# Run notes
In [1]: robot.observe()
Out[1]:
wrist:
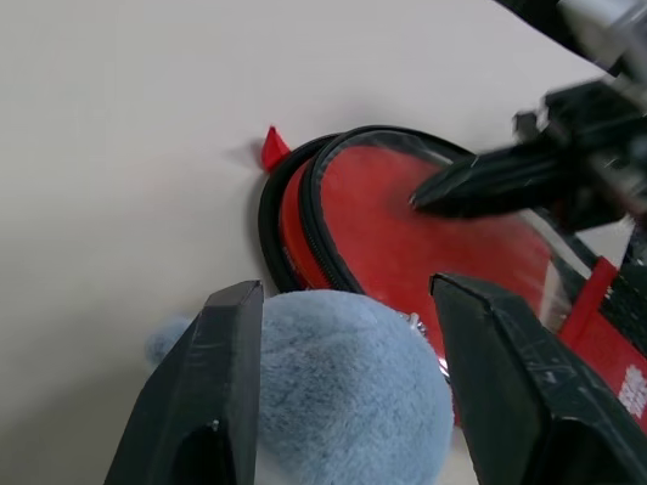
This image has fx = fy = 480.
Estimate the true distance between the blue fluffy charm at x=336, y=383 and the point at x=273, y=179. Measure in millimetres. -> Approximately 133 millimeters.
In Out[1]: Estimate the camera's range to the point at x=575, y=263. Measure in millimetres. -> Approximately 265 millimeters.
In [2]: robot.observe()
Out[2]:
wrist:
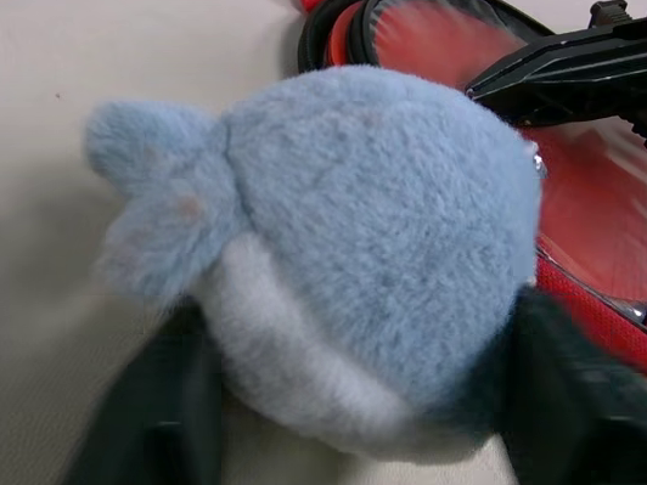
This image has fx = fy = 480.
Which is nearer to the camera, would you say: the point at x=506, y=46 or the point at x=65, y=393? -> The point at x=65, y=393.
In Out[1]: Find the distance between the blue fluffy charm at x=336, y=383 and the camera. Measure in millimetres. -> Approximately 110 millimeters.
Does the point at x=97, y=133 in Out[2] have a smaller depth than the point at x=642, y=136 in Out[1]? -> Yes.
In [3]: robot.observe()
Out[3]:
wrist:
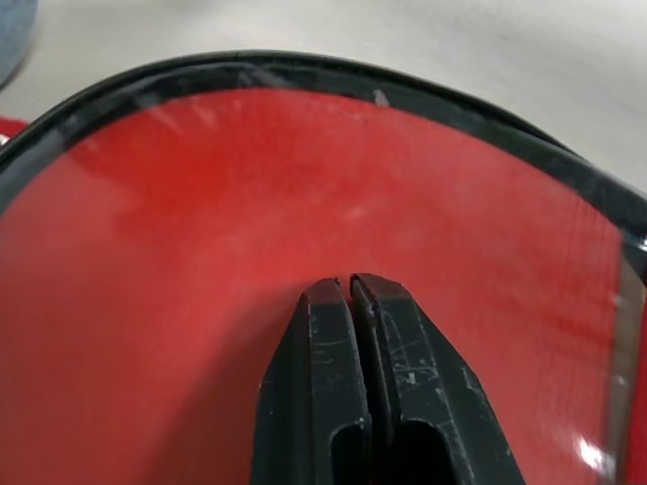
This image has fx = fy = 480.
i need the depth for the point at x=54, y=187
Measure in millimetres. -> Approximately 109 millimeters.
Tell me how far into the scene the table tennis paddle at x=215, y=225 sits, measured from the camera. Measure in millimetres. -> Approximately 113 millimeters.
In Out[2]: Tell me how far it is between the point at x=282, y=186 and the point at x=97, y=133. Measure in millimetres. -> Approximately 33 millimeters.
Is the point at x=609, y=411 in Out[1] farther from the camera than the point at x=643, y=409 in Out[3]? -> No.
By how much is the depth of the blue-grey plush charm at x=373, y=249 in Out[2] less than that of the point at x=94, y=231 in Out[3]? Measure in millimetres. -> 33 millimeters.
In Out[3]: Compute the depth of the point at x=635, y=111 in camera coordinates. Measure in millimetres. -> Approximately 207 millimeters.
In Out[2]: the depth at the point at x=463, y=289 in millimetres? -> Approximately 78 millimeters.
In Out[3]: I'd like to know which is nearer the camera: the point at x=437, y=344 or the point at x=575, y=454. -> The point at x=437, y=344.
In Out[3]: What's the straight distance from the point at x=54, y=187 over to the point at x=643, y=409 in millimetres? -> Approximately 140 millimeters.
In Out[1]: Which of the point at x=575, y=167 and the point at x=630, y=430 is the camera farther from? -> The point at x=575, y=167.
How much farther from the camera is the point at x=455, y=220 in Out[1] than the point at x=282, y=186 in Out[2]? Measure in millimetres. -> 167 millimeters.
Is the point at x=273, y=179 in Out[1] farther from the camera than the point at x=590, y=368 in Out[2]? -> Yes.
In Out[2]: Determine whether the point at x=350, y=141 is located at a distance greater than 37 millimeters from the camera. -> Yes.
